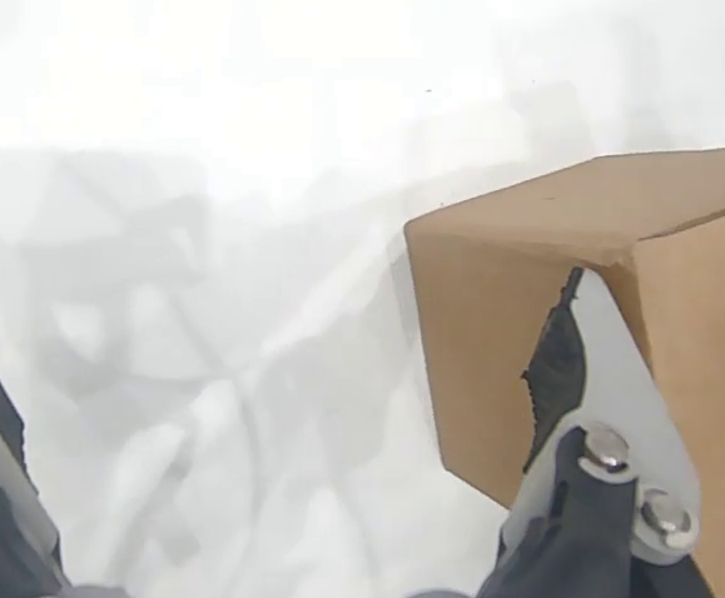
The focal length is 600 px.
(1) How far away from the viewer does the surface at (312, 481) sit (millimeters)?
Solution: 184 millimeters
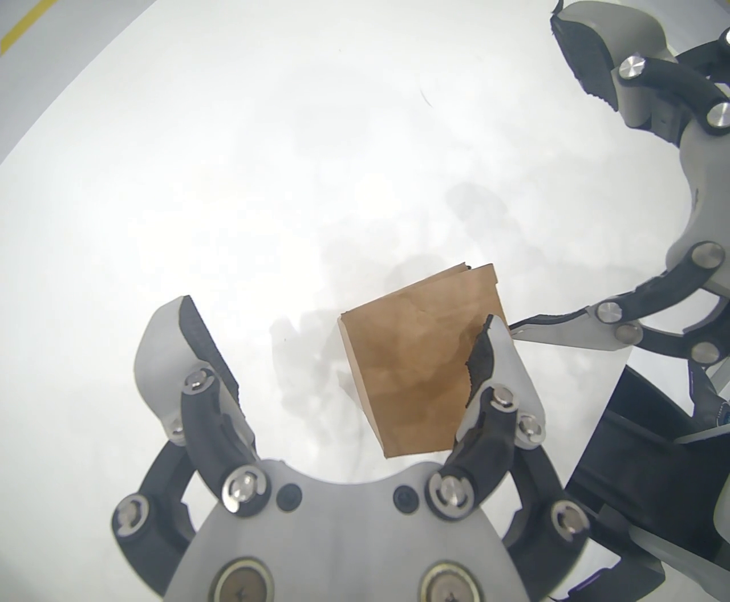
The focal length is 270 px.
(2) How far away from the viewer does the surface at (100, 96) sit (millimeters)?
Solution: 229 millimeters
